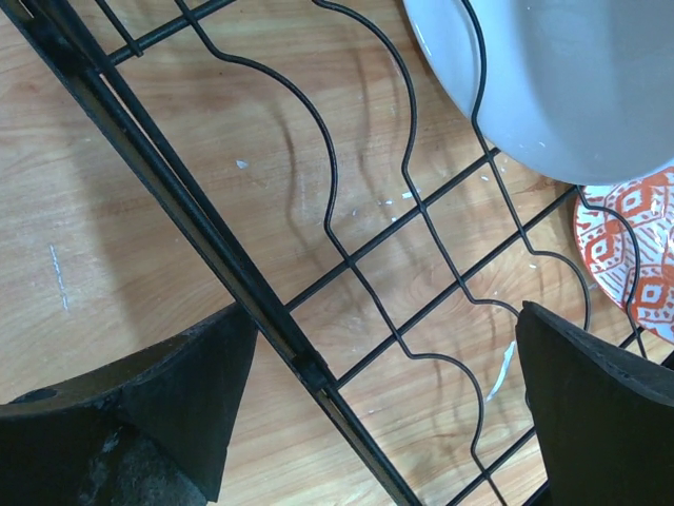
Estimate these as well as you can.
Prompt: Must the end effector translate rightward to align with the dish rack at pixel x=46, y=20? (Y/N)
Response: N

Prompt: How far from the camera would you say the dish rack is? [inches]
Response: 5.3 in

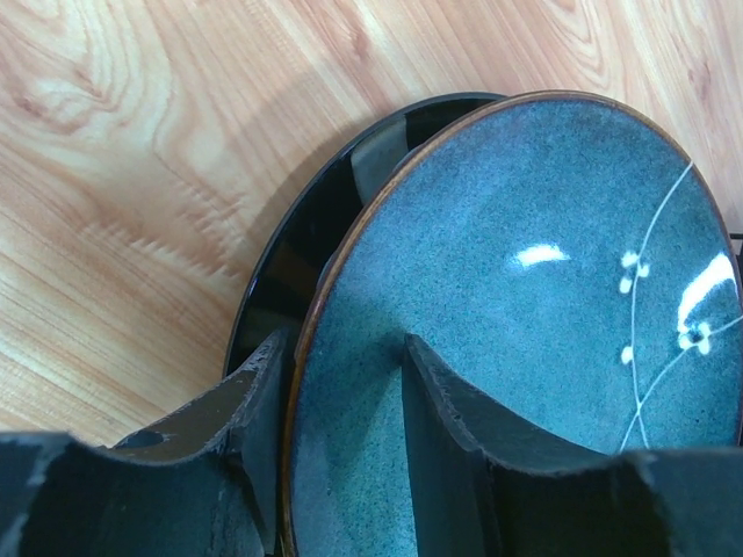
Prompt: Must the end effector translate rightward to align with the large dark blue-grey speckled plate at pixel x=535, y=250? (Y/N)
Response: Y

Prompt: How far from the camera would you say the large dark blue-grey speckled plate at pixel x=535, y=250 is? [inches]
Response: 6.9 in

